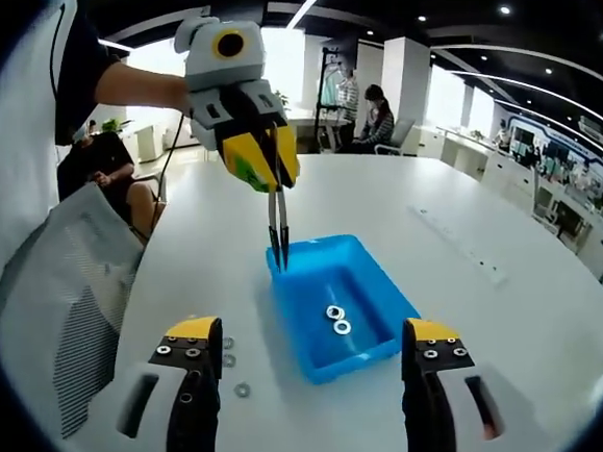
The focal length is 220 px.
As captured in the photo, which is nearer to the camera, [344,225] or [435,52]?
[344,225]

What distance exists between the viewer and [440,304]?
248mm

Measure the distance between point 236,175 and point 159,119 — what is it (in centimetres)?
457.7

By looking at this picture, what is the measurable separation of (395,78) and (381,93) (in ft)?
7.323

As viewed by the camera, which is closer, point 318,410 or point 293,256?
point 318,410

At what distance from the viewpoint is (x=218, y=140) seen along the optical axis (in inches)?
5.63

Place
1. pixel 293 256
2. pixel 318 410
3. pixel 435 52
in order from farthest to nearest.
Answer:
pixel 435 52 > pixel 293 256 > pixel 318 410

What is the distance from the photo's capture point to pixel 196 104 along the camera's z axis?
0.151m

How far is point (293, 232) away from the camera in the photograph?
0.388 meters

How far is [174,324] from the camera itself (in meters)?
0.216

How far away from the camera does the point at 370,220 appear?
1.412ft

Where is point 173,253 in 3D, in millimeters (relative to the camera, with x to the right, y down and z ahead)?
(-215, 47, 323)

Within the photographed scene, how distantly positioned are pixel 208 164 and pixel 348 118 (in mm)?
1979

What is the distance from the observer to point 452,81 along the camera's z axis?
3.399m

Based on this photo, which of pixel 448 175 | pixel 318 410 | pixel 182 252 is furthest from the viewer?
pixel 448 175

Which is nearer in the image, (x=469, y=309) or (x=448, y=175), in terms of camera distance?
(x=469, y=309)

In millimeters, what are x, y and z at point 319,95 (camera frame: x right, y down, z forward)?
(144, -1167, 1715)

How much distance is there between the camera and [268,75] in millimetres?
3293

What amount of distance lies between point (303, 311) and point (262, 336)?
58 millimetres

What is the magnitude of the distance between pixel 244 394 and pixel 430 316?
239 mm

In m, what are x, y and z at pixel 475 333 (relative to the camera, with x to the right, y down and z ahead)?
(0.227, 0.145, 0.197)

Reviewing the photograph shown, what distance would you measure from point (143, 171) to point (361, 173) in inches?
140.01

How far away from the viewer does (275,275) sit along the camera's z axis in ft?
0.798
